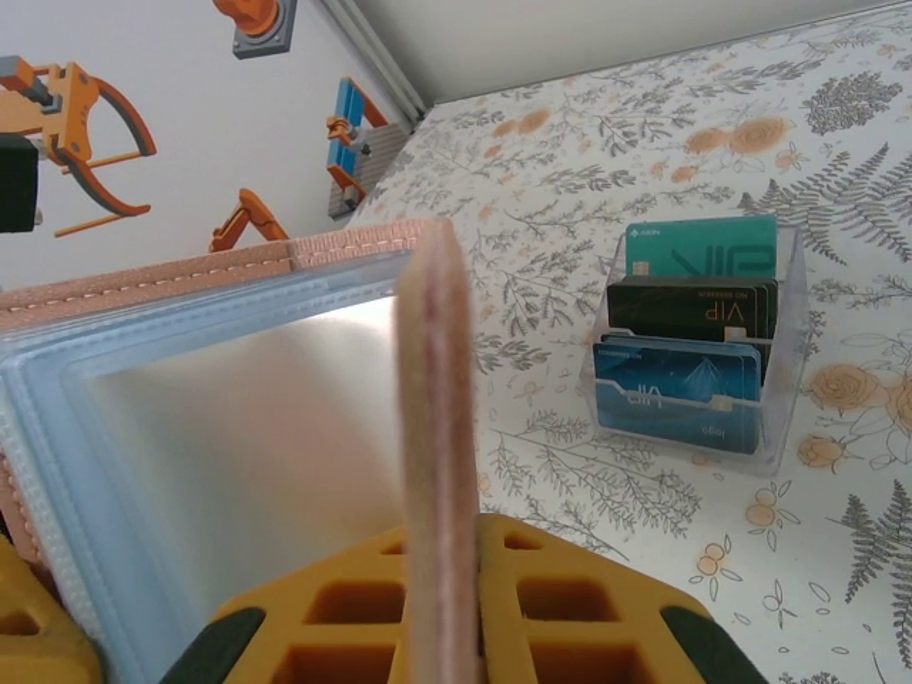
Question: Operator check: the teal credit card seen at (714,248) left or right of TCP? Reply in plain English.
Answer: In the photo, the teal credit card seen at (714,248) is found to the right of the gripper.

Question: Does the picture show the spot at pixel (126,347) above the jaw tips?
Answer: Yes.

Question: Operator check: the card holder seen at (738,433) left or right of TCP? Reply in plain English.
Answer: In the photo, the card holder seen at (738,433) is found to the right of the gripper.

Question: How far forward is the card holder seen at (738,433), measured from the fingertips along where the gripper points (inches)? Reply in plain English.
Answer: Looking down the gripper's axis, the fingertips are behind the card holder seen at (738,433) by 6.8 in.

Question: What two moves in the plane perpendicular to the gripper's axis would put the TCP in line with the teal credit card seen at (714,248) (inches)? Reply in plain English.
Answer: Aligning the claw with the teal credit card seen at (714,248) in the tool frame takes 5.7 in to the right and 0.8 in down.

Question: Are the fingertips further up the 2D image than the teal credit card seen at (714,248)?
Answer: No.

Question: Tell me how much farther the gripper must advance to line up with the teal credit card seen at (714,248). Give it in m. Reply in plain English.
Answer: The approach depth from the fingertips to the teal credit card seen at (714,248) is about 0.238 m.

